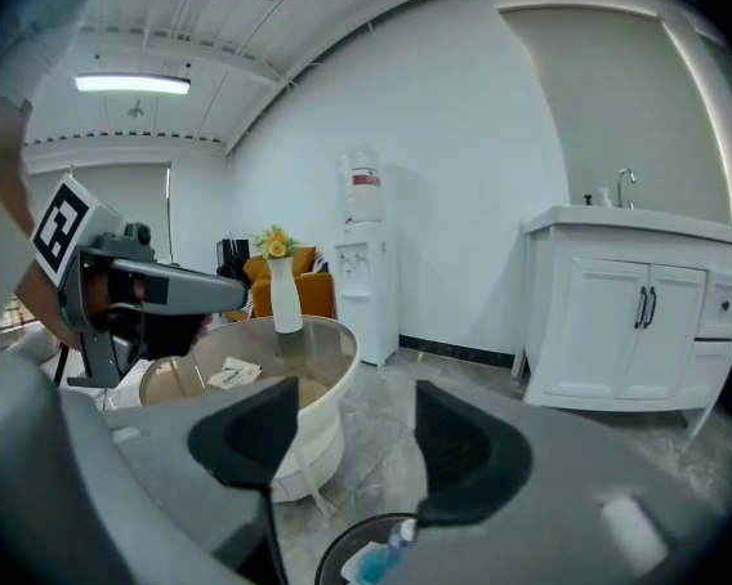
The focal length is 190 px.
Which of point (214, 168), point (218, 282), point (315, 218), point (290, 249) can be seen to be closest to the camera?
point (218, 282)

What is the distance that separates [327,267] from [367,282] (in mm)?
730

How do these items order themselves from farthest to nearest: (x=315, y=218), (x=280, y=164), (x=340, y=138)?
(x=280, y=164) → (x=315, y=218) → (x=340, y=138)

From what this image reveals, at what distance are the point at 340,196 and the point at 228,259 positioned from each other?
2286 millimetres

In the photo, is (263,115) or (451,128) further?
(263,115)

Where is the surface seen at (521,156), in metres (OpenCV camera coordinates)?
(0.803, -0.679, 0.714)

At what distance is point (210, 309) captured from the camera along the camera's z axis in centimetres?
11.8

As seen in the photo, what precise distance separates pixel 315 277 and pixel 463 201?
1188 millimetres

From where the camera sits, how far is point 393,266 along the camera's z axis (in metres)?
1.23

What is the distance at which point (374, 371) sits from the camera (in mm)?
1114

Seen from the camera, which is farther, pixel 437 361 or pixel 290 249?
pixel 437 361

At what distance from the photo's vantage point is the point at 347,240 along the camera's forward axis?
1082 mm

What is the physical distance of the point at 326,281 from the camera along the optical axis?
1647mm

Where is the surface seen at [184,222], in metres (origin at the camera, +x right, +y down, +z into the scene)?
(-2.925, -1.114, 2.306)

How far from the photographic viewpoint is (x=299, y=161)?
1.66 m

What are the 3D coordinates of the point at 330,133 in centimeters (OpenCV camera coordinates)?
(-29.5, -137.9, 136.9)

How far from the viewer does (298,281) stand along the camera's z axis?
142.0cm

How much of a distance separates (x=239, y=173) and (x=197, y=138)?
1017 millimetres

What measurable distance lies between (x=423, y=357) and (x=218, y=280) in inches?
50.11

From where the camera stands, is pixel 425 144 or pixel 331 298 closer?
pixel 425 144

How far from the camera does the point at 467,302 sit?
105.9 cm

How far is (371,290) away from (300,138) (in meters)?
1.79

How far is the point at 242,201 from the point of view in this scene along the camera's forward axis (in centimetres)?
263.2
